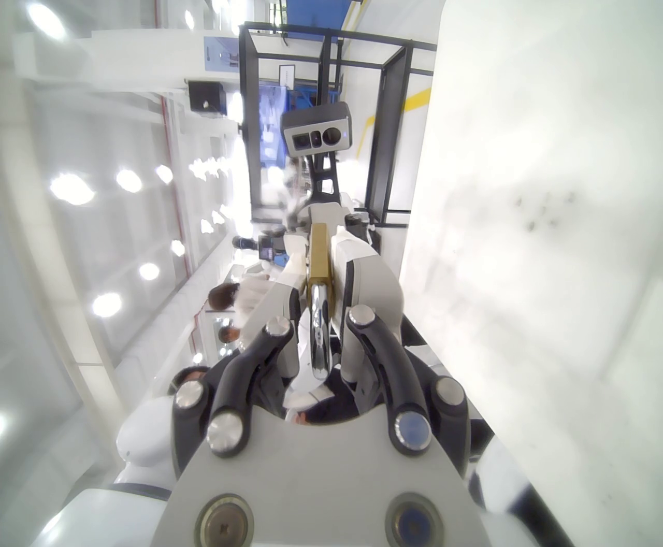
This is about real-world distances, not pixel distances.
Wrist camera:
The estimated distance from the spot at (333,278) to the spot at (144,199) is 17.5 ft.
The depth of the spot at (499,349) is 1.0 ft.
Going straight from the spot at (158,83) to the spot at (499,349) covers 14.1 ft.
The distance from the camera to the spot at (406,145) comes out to 6.0 ft.
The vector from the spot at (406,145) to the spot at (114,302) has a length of 15.7 ft.
